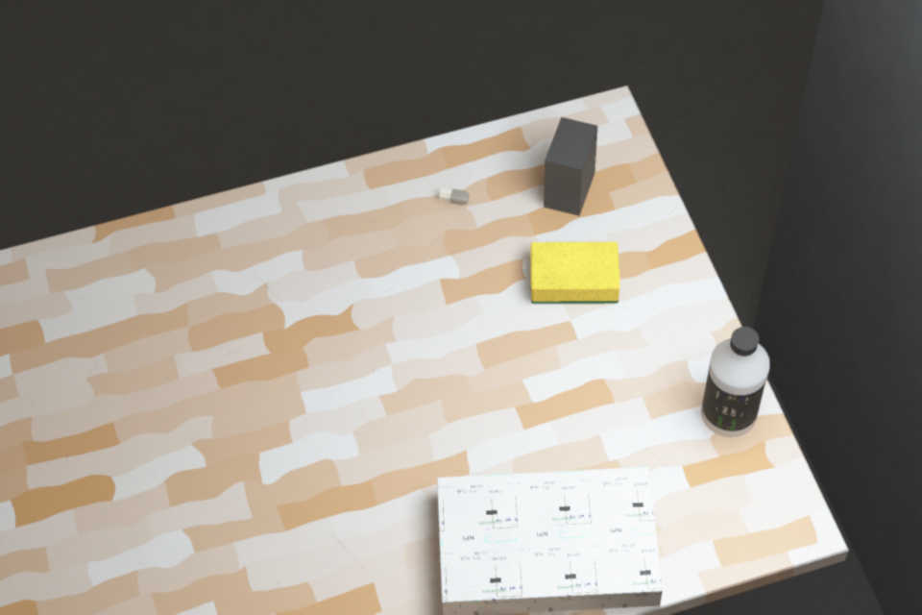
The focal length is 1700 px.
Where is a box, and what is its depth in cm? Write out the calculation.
Pixel: (570, 166)
Opposite edges: (558, 211), (581, 122)
Size in the image = sqrt((581 - 558)^2 + (211 - 122)^2) = 92 px
Real size ≈ 11.7 cm
Distance from the camera = focal length * real size / size in the image = 1700 * 11.7 / 92 = 216.2 cm
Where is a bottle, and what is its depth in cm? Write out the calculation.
Pixel: (735, 383)
Opposite edges: (707, 375), (763, 388)
Size in the image = sqrt((763 - 707)^2 + (388 - 375)^2) = 57 px
Real size ≈ 6.3 cm
Distance from the camera = focal length * real size / size in the image = 1700 * 6.3 / 57 = 187.9 cm
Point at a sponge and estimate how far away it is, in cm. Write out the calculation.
Pixel: (574, 272)
Opposite edges: (531, 273), (619, 272)
Size in the image = sqrt((619 - 531)^2 + (273 - 272)^2) = 88 px
Real size ≈ 10.6 cm
Distance from the camera = focal length * real size / size in the image = 1700 * 10.6 / 88 = 204.8 cm
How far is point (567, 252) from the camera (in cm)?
207.6
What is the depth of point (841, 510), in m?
2.752
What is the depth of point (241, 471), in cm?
196.7
